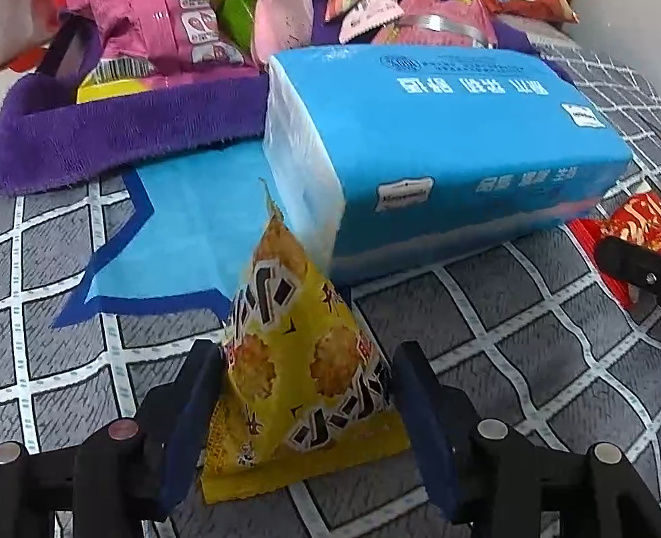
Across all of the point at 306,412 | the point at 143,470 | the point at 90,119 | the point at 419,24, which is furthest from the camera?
the point at 419,24

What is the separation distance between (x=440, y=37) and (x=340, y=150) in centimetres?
18.1

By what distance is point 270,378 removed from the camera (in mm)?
95

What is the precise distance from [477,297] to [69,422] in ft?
0.519

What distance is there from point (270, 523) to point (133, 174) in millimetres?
157

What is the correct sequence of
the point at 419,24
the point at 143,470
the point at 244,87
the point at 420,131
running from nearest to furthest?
the point at 143,470 → the point at 420,131 → the point at 244,87 → the point at 419,24

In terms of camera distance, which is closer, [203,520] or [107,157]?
[203,520]

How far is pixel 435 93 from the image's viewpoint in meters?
0.137

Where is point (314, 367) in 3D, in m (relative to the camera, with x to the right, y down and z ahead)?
(-0.004, 0.023, 0.095)

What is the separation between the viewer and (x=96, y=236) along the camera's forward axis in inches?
5.93

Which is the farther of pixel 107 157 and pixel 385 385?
pixel 107 157

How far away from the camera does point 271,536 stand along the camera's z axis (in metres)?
0.100

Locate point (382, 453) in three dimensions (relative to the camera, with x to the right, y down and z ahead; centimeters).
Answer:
(1.7, 5.7, 11.8)

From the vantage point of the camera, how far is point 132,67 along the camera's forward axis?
0.603ft

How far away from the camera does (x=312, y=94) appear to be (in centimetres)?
13.0

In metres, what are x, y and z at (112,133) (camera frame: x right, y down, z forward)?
(-0.095, -0.058, 0.154)

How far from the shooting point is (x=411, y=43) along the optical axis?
0.798 feet

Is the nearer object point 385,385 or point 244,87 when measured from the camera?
point 385,385

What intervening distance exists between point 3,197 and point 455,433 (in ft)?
0.704

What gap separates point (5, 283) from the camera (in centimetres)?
13.2

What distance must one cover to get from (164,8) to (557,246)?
0.764 ft

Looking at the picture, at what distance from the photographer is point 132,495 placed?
6.1 centimetres

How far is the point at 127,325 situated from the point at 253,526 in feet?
0.262
